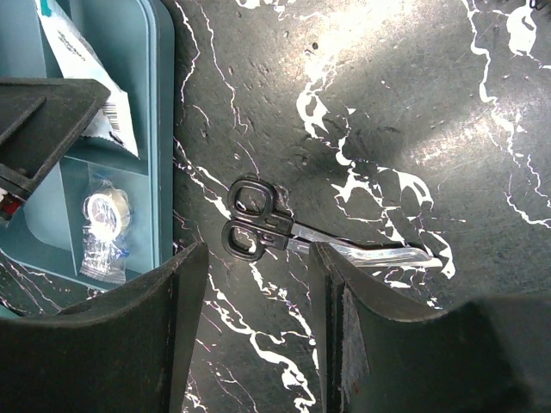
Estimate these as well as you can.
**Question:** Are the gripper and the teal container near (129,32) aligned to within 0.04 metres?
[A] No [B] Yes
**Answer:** A

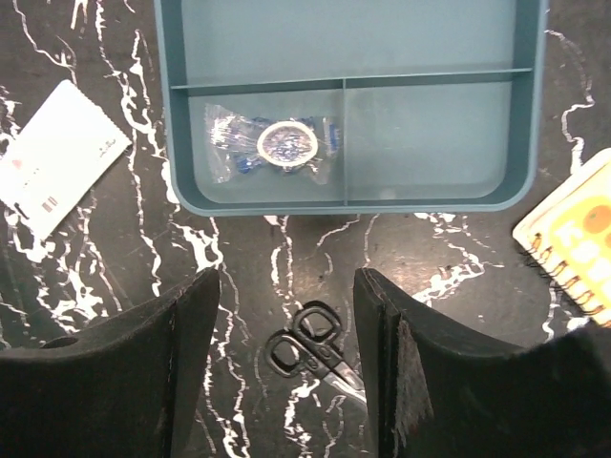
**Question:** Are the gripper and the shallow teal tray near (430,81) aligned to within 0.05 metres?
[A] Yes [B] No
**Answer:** B

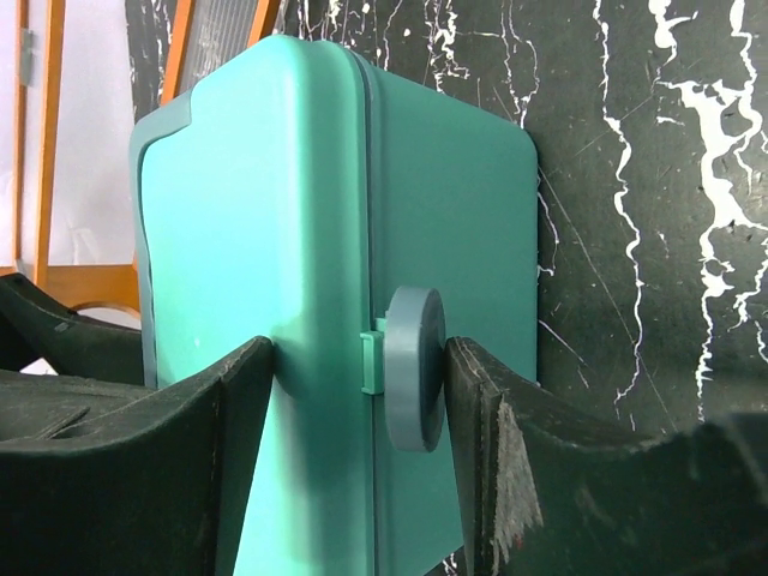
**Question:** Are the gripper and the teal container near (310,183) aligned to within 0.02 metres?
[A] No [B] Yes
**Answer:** A

